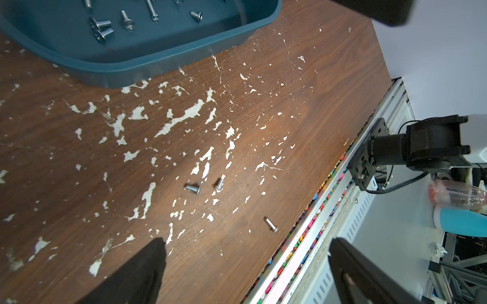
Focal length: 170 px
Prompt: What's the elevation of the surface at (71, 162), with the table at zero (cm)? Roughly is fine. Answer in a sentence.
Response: It's 0 cm up.

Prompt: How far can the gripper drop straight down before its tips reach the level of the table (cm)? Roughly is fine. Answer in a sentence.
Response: The drop is 12 cm.

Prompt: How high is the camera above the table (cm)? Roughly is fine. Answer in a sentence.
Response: It's 21 cm up.

